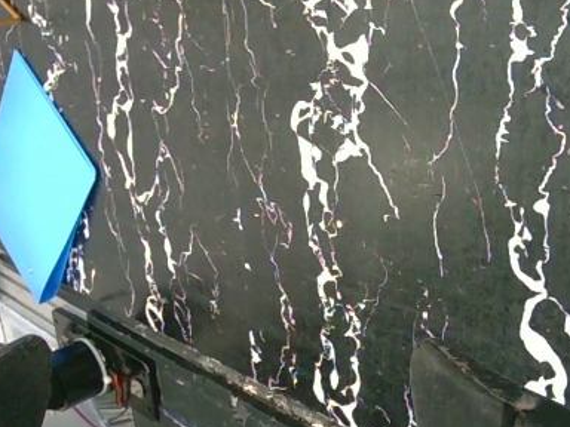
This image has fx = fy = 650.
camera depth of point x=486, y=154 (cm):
31
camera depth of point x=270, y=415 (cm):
49
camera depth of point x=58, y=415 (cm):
84
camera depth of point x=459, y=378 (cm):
11
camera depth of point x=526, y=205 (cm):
30
